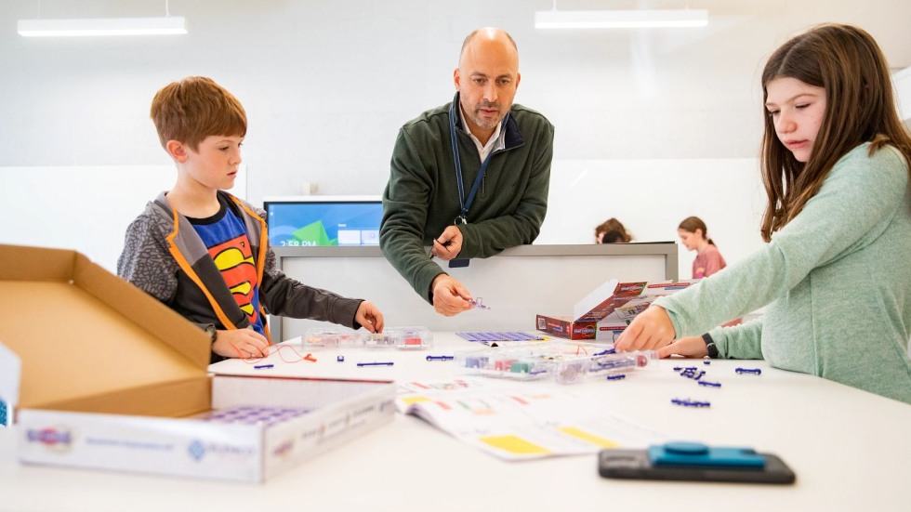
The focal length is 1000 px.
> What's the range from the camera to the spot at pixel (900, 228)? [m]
about 1.441 m
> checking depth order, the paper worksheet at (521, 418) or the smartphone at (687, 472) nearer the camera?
the smartphone
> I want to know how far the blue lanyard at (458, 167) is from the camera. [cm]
about 217.9 cm
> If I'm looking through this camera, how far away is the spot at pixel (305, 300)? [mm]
about 1908 mm
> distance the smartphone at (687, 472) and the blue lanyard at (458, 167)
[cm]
about 134.5 cm
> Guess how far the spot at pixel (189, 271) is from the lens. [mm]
about 1661 mm
